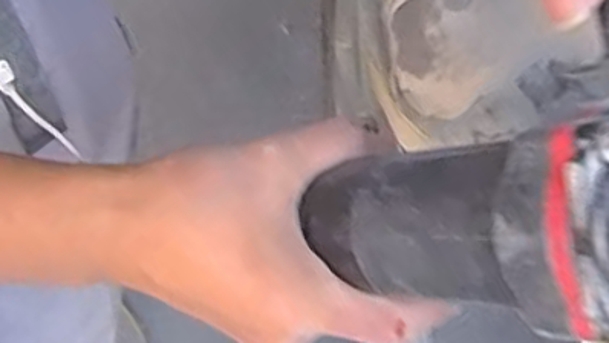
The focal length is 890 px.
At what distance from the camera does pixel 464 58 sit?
1.689 feet

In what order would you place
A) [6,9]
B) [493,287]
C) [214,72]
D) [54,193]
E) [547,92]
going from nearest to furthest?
[493,287] → [54,193] → [547,92] → [6,9] → [214,72]

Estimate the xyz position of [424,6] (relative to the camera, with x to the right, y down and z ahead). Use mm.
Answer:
(71, -97, 543)

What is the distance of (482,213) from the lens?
0.28m

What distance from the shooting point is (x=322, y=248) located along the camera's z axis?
0.35 meters

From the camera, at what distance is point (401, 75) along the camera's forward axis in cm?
56.4

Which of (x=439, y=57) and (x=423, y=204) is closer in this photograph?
(x=423, y=204)

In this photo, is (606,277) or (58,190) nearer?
(606,277)

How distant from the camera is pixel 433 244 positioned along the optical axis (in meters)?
0.30

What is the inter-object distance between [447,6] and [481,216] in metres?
0.27

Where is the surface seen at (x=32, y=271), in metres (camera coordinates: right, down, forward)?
(-0.108, 0.040, 0.350)

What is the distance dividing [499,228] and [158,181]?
14.3 centimetres

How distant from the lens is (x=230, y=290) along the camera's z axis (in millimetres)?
342

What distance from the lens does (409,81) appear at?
558 millimetres

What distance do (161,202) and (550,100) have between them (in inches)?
8.15

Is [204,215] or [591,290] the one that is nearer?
[591,290]

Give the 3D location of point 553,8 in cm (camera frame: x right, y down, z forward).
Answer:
(7.0, -4.6, 25.8)

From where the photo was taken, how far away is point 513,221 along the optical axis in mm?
261

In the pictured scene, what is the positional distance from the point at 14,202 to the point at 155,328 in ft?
2.82

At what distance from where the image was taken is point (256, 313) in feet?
1.13

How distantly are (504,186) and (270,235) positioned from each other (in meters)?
0.11

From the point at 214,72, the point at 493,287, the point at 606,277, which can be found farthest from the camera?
the point at 214,72

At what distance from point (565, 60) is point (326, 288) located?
17.8cm
